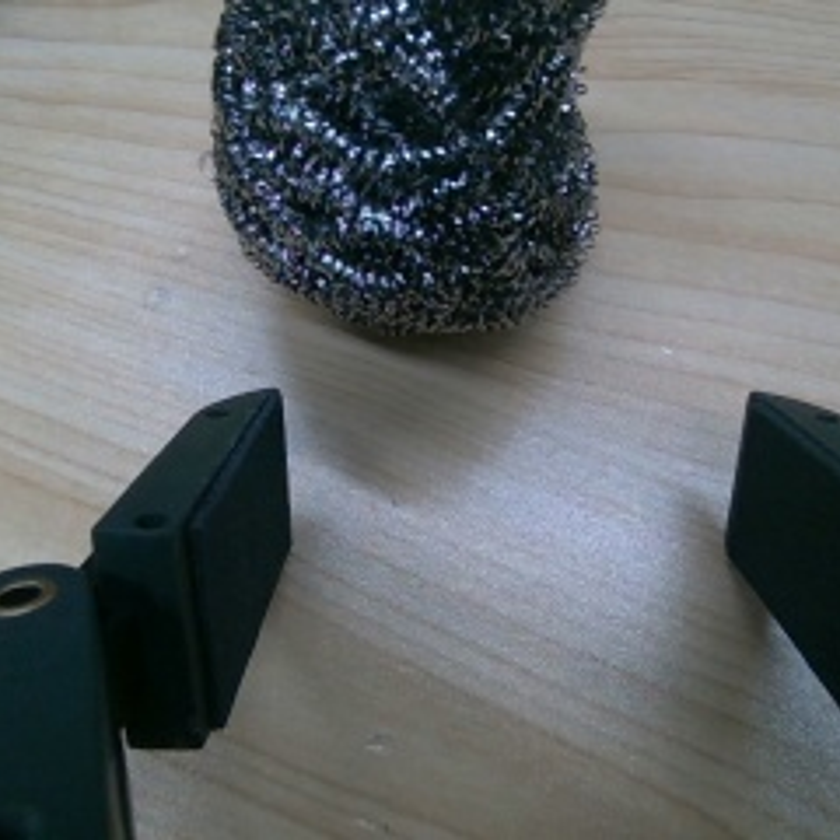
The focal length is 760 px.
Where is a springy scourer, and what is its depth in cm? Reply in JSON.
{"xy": [404, 159], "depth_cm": 8.9}
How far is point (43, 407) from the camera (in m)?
0.119
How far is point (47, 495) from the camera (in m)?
0.112
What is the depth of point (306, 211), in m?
0.093
